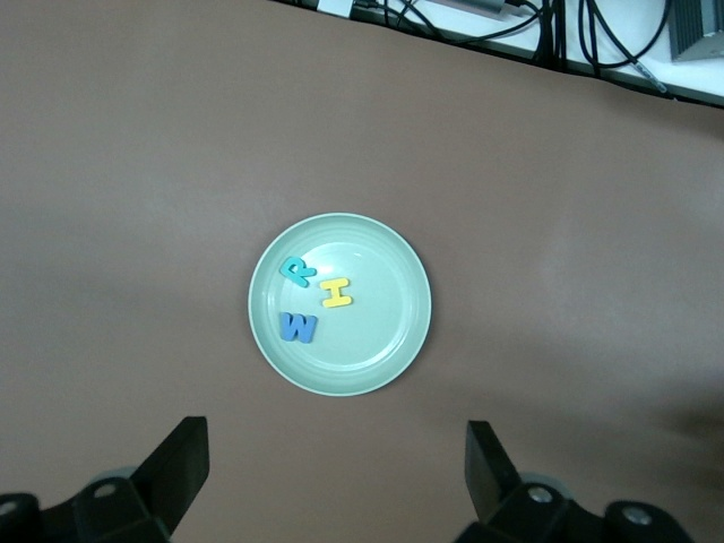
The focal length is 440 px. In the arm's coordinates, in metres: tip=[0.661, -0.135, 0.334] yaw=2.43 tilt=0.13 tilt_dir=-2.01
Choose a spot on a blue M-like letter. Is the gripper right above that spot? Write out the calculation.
Blue M-like letter: at (296, 328)
Spot straight below the gripper: (368, 342)
Gap right in the image ≈ -0.080 m
Gap up in the image ≈ 0.017 m
Image right, in the arm's axes = (cos(yaw), sin(yaw)) = (cos(2.43), sin(2.43)) = (-0.757, 0.653)
Image up, in the arm's axes = (-sin(yaw), cos(yaw)) = (-0.653, -0.757)
Move = gap right × image right + gap up × image up = -0.080 × (-0.757, 0.653) + 0.017 × (-0.653, -0.757) = (0.049, -0.065) m
Goal = tip + move = (0.661, -0.135) + (0.049, -0.065) = (0.710, -0.200) m
Length of the move = √(0.049² + (-0.065)²) = 0.081 m
Lined up (within 0.02 m)? 0.081 ≥ 0.02, so no
